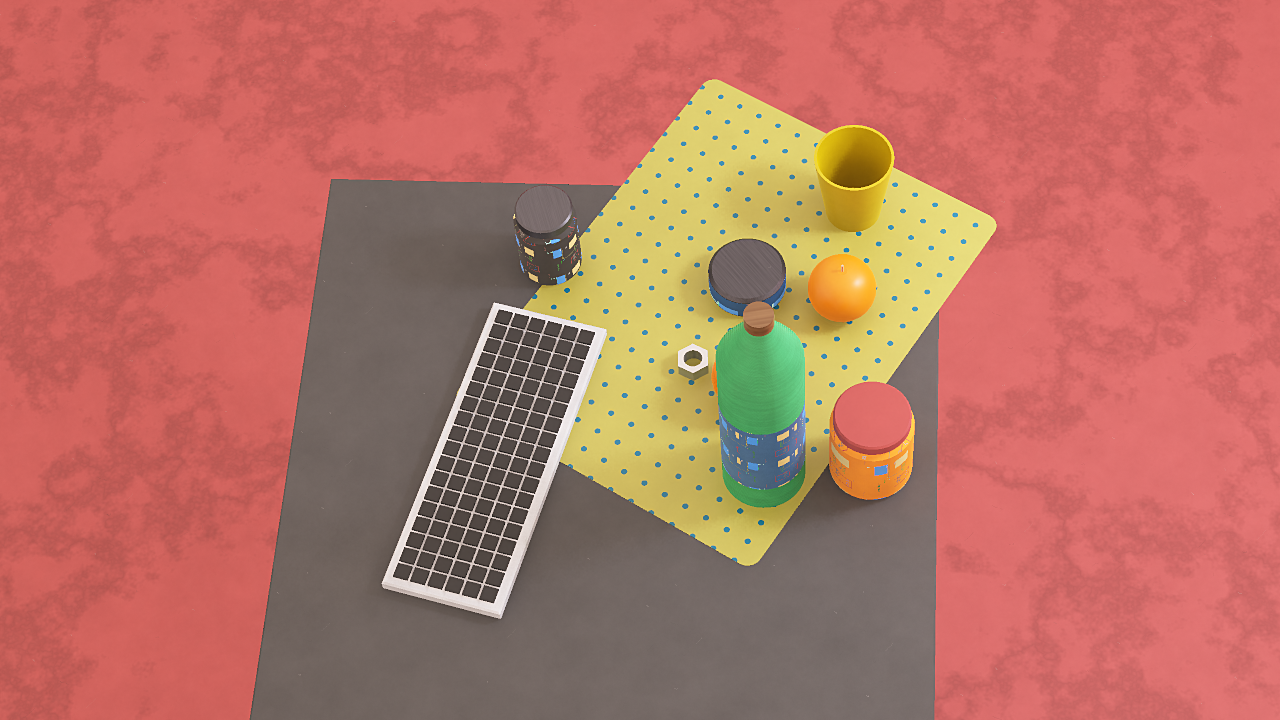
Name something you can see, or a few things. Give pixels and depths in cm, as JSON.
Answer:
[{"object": "keyboard", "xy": [495, 461], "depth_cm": 289.6}, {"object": "can", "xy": [746, 275], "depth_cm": 297.8}]

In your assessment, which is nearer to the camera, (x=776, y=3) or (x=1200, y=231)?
(x=1200, y=231)

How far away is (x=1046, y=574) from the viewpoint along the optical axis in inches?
149.17

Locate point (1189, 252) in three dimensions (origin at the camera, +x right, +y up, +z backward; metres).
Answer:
(0.814, 0.159, -4.050)

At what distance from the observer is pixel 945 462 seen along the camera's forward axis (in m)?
3.889

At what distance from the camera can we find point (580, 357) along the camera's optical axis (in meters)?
2.957

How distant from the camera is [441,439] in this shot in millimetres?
2917

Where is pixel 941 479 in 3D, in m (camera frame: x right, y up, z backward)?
(0.427, -0.169, -3.875)

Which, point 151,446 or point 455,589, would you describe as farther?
point 151,446

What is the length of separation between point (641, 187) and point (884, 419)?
465 millimetres

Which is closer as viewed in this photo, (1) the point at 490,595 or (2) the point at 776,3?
(1) the point at 490,595

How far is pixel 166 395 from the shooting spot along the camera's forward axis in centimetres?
401.9

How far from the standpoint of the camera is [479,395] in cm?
293.9

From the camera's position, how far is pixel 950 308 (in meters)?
4.022

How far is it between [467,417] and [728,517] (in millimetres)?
302

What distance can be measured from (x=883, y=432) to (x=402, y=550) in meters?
0.515

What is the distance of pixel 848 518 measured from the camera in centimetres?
285.7

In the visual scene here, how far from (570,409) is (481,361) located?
11.5 cm
